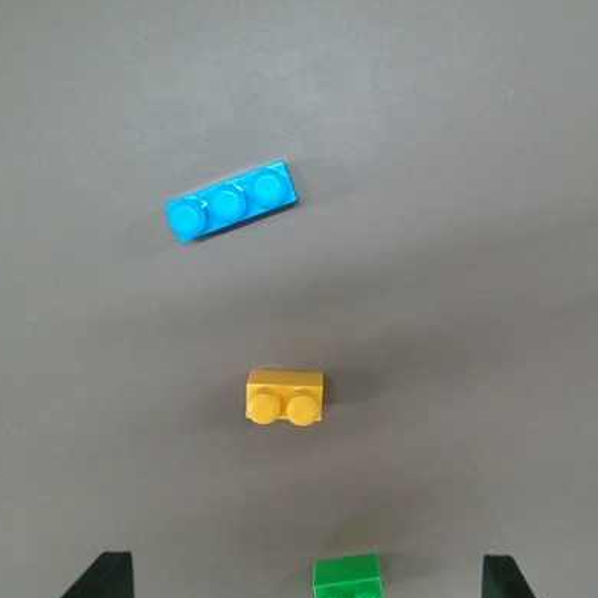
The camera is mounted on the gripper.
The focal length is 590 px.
**Along the approach axis only, how far from the fingertips to the green brick at [348, 581]?
[A] 714 millimeters [B] 360 millimeters**
[B] 360 millimeters

**In the wrist view, how should the gripper be shifted to sit in line with the block at [263, 191]?
[A] right 51 millimeters, down 148 millimeters [B] left 51 millimeters, up 148 millimeters [C] left 51 millimeters, down 148 millimeters [D] right 51 millimeters, up 148 millimeters**
[B] left 51 millimeters, up 148 millimeters

**Compute the lateral displacement of the green brick at [348, 581] from the center of the fingertips. Measure in mm.**
Right 10 millimeters

**500 millimeters forward along the gripper axis — would that still leave it short of the block at [263, 191]?
[A] Yes [B] No**
[B] No

